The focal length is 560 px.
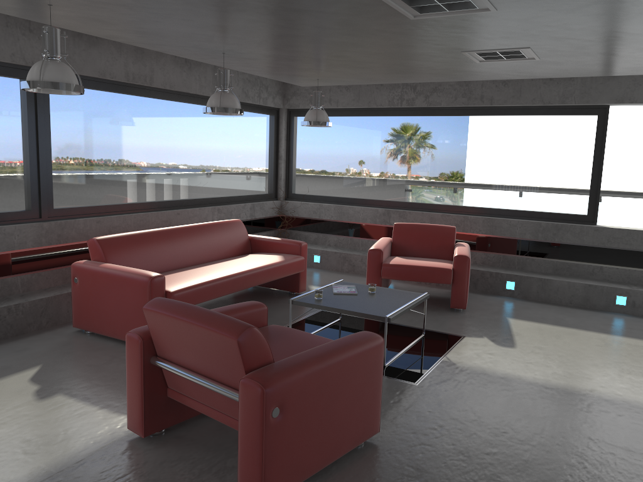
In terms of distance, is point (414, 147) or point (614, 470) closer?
point (614, 470)

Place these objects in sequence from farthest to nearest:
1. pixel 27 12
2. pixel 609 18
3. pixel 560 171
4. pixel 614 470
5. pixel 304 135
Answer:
pixel 304 135 → pixel 560 171 → pixel 27 12 → pixel 609 18 → pixel 614 470

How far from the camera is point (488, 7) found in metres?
3.37

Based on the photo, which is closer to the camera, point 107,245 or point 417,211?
point 107,245

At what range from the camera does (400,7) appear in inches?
137

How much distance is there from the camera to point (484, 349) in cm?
513

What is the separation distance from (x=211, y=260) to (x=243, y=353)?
12.6 ft

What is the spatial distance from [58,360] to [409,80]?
478 cm

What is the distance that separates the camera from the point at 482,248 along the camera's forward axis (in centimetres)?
769

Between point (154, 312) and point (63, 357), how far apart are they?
6.64 feet

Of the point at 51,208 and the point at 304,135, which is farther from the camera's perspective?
the point at 304,135

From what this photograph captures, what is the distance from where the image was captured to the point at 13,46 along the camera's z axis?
508 cm

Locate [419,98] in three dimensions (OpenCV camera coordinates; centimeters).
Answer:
(138, -201, 789)

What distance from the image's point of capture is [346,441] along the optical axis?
10.2ft

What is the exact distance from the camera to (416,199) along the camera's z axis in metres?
8.27

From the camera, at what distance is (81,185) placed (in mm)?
6032

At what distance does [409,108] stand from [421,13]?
4.57 metres

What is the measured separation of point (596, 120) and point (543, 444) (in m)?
4.98

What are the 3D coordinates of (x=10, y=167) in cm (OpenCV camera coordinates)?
(-297, -70, 533)

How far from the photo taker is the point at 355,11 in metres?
3.59

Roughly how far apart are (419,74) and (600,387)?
3635 mm

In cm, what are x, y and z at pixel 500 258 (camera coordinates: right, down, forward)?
(243, 24, 759)

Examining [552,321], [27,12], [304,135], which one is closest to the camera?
[27,12]
